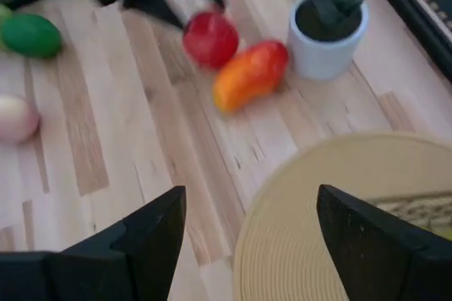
Would the red apple at (211, 35) make it through a 3 cm-wide passage? Reply YES or NO.
Answer: NO.
distance camera the red apple at (211, 35)
Answer in cm. Leave out the unit.
Answer: 35.0
